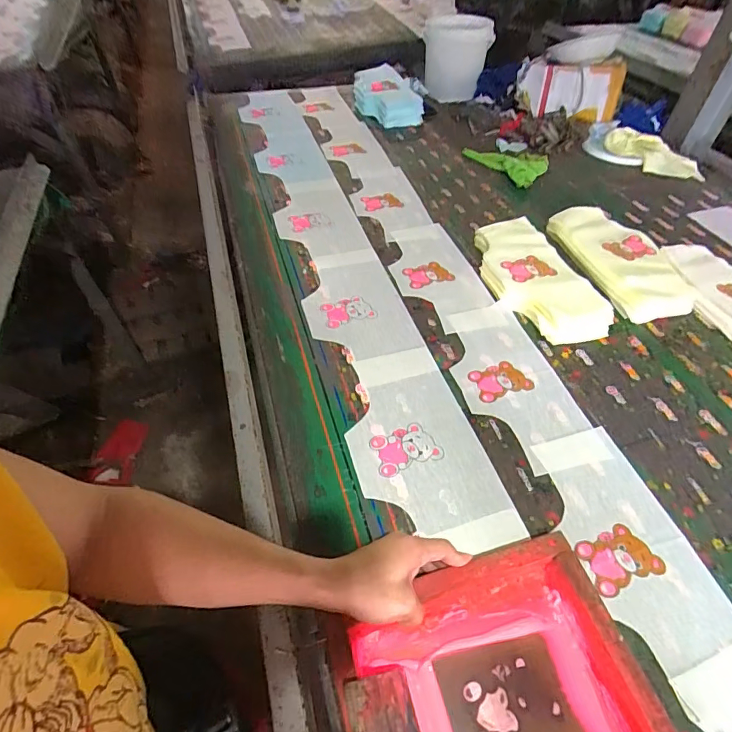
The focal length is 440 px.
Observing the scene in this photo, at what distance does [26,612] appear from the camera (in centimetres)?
23.1

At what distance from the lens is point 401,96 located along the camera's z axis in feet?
4.09

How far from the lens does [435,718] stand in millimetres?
398

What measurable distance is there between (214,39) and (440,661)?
2379mm

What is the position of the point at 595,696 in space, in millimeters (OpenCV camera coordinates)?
(214, 307, 411)

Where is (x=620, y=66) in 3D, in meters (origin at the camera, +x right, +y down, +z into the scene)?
(0.677, -0.798, 1.156)

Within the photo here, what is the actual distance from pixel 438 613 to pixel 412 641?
0.04 m

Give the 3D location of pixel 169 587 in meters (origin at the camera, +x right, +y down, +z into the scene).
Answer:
(-0.168, 0.190, 0.381)

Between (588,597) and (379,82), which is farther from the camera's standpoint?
(379,82)

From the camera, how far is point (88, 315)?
157.5 cm

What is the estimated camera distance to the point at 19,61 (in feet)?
5.03

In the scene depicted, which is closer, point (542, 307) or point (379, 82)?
point (542, 307)

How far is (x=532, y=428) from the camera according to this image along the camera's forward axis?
0.61 meters

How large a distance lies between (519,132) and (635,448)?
1004mm

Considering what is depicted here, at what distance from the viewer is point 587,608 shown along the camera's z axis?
1.402 feet

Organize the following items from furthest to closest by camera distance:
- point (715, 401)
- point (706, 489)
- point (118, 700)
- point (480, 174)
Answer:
point (480, 174)
point (715, 401)
point (706, 489)
point (118, 700)

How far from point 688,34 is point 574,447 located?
2.54 meters

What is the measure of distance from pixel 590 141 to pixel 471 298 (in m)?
0.74

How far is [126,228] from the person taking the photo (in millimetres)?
2250

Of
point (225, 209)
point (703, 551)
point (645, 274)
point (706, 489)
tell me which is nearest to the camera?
point (703, 551)

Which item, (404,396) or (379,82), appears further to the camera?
(379,82)

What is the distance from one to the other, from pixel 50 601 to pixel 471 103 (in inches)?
58.12

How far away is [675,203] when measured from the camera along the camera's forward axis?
996 millimetres
